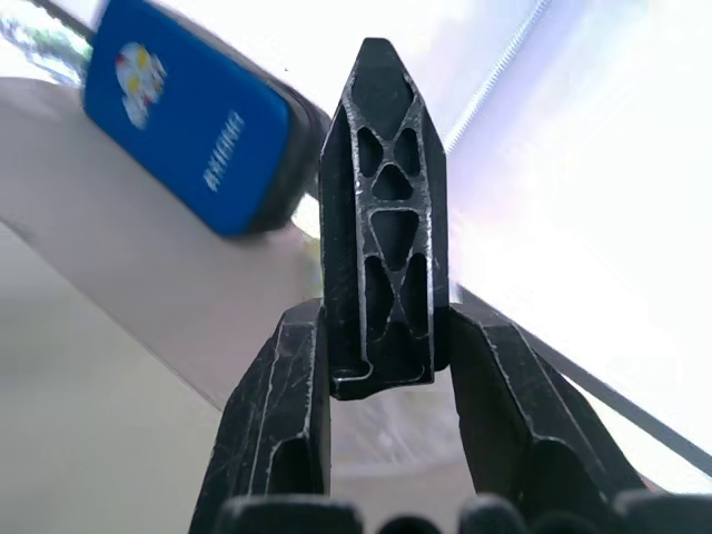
As far as I can tell, the spot at pixel (288, 136) is 49.5 centimeters from the camera.
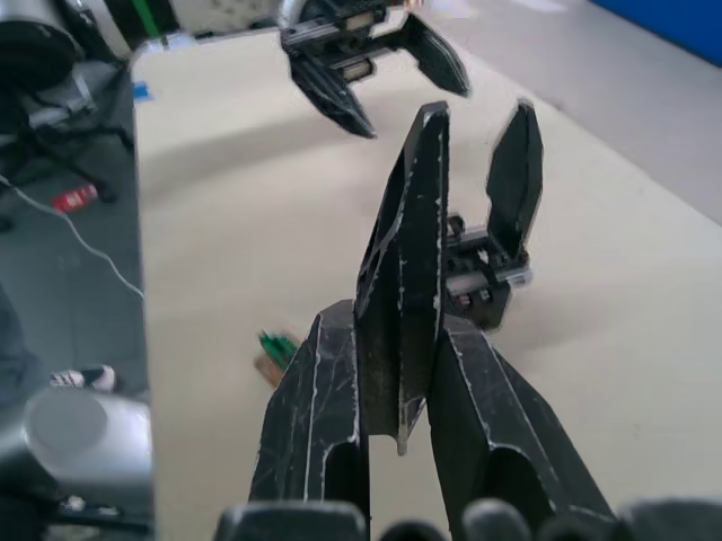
As far as I can tell, the spot at pixel (146, 231) is 34.7 centimeters from the camera.
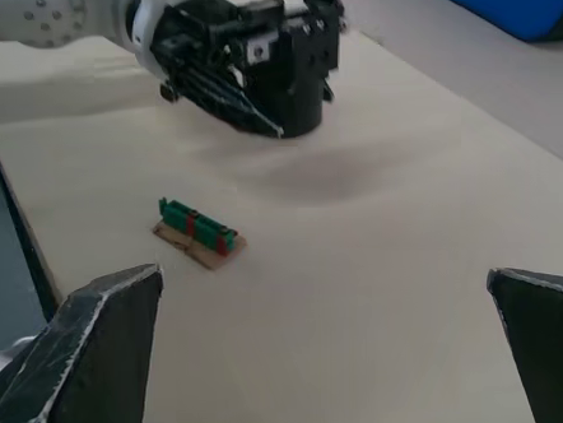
As far as I can tell, the spot at pixel (282, 236) is 29.7 centimeters from the camera.
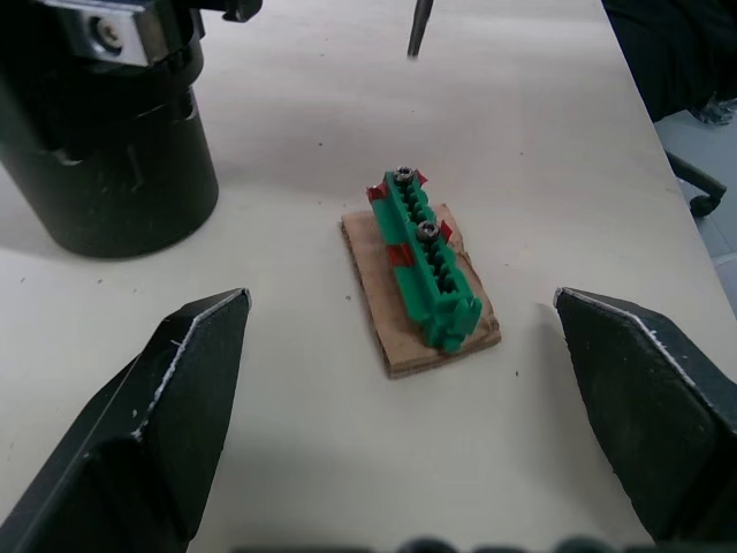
As far as I can tell, the spot at pixel (565, 395) is 9.4 centimeters from the camera.
